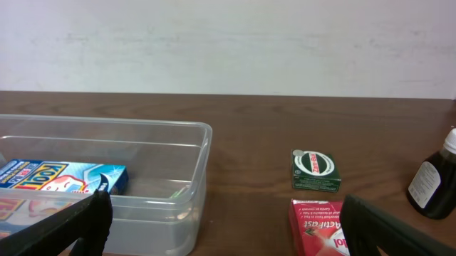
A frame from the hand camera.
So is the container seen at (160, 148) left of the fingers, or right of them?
left
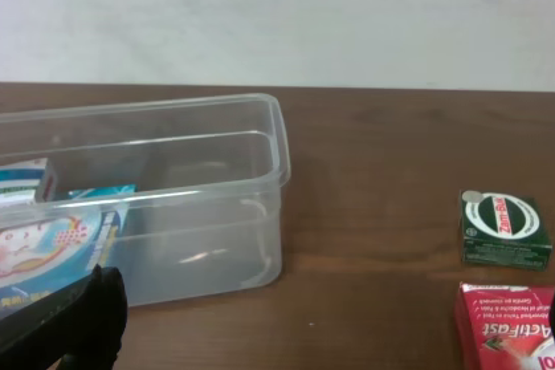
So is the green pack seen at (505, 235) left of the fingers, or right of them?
right
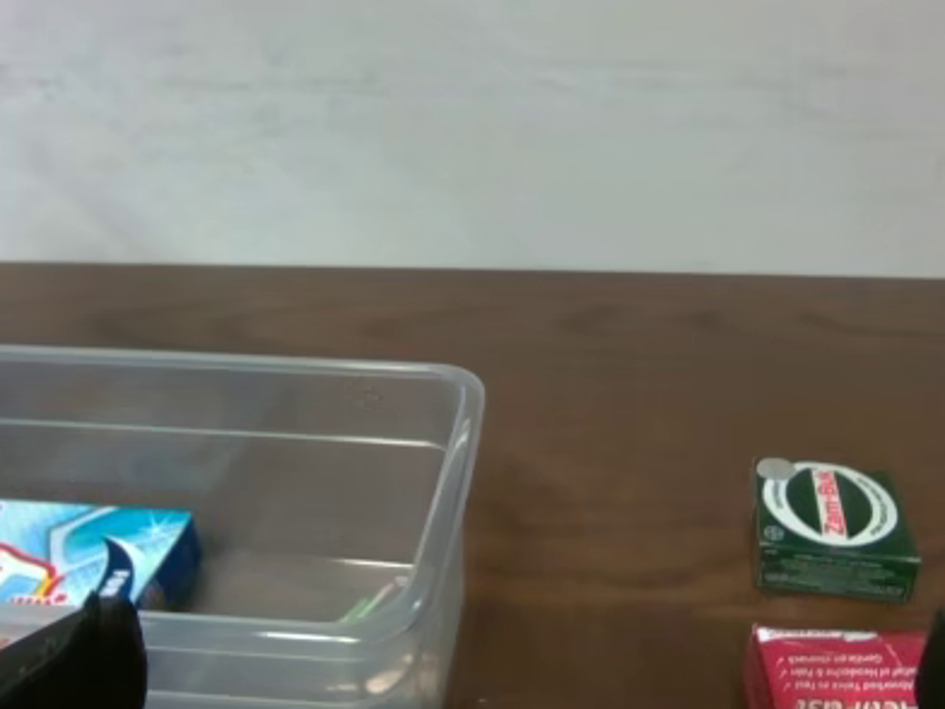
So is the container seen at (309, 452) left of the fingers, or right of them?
left
